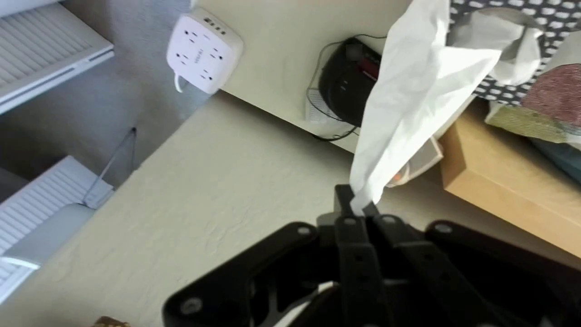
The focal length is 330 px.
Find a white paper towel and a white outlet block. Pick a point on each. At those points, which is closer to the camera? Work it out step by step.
White paper towel: pixel (432, 73), depth ≈ 13.8 cm
White outlet block: pixel (204, 49), depth ≈ 53.0 cm
Compare the depths: 13.8 < 53.0
Closer to the camera: white paper towel
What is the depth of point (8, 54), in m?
1.115
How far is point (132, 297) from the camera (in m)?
0.394
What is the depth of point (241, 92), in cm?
61.2
